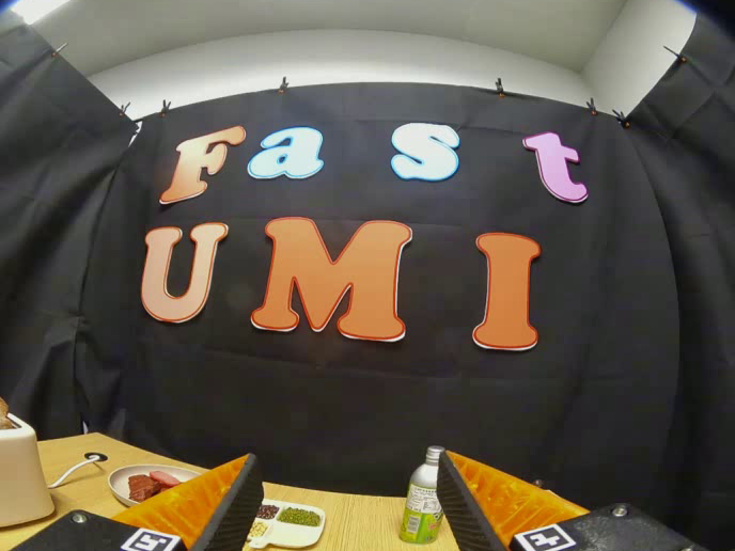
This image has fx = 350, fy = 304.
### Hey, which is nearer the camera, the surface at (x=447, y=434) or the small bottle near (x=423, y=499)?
small bottle near (x=423, y=499)

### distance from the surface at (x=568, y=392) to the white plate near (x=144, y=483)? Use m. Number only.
0.938

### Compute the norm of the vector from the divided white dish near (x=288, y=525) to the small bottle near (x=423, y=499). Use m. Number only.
0.218

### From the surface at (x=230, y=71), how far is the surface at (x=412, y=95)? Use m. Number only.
0.945

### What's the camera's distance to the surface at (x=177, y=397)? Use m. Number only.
0.834

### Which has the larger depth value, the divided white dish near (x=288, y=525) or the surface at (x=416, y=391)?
surface at (x=416, y=391)

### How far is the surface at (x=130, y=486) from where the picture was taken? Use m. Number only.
0.387

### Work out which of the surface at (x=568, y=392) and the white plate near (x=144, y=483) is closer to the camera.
white plate near (x=144, y=483)

